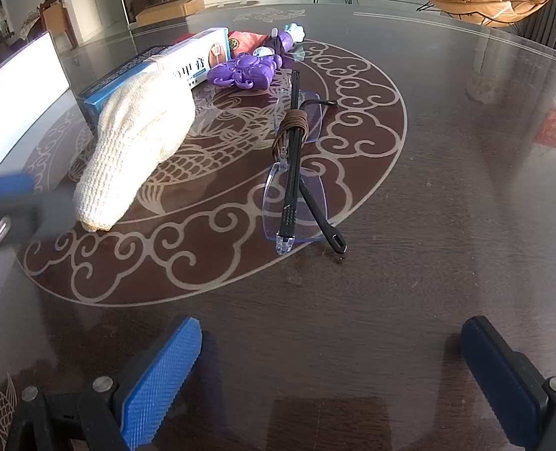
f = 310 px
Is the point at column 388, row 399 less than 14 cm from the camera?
Yes.

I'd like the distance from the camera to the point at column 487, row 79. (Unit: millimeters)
It's roughly 223 mm from the lens.

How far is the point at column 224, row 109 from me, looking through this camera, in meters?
I'd say 0.220 m.

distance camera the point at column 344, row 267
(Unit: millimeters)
128 mm, roughly.

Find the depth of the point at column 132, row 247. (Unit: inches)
Its depth is about 6.0 in.

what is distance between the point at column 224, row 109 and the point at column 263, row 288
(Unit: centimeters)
~15.0 cm

